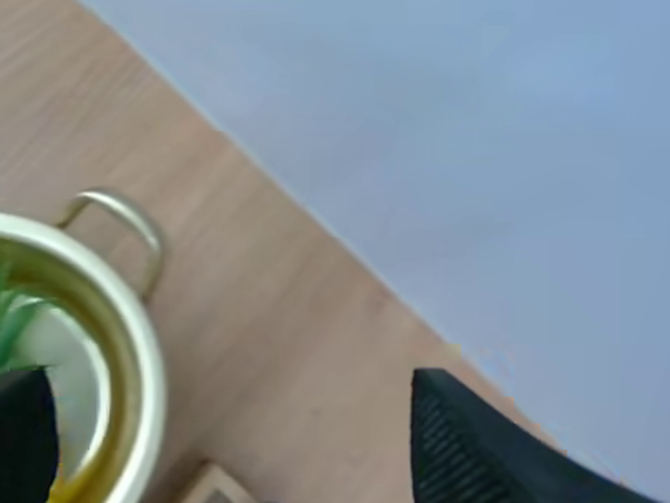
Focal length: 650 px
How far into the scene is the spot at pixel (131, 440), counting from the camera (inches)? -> about 10.9 inches
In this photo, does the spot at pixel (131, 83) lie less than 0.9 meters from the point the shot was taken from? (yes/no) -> yes
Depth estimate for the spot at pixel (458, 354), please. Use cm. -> about 42.1 centimeters
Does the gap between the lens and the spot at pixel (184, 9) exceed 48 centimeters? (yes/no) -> no
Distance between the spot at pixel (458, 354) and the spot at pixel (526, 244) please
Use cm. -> about 14.5 centimeters
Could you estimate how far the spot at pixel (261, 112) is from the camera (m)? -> about 0.356 meters
